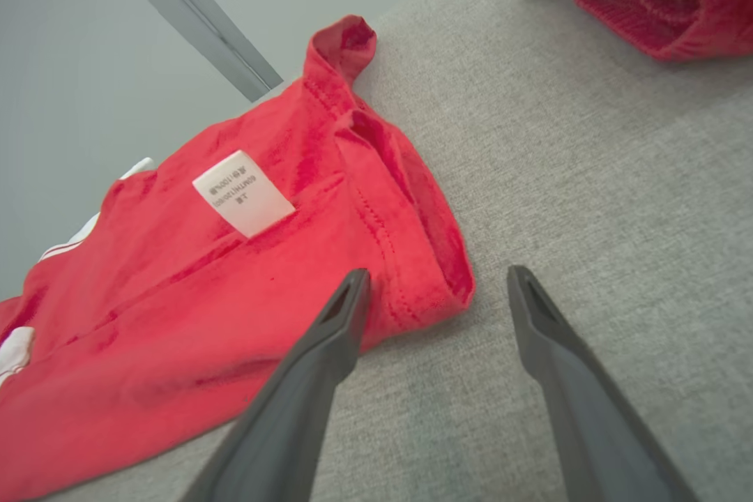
Of the red cloth at [170, 311] and the white label, which lies nearer to the camera? Format: JSON
Answer:
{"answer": "white label"}
How wide should I open the fingers to get around the white label? (in mm) Format: JSON
Answer:
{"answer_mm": 34}
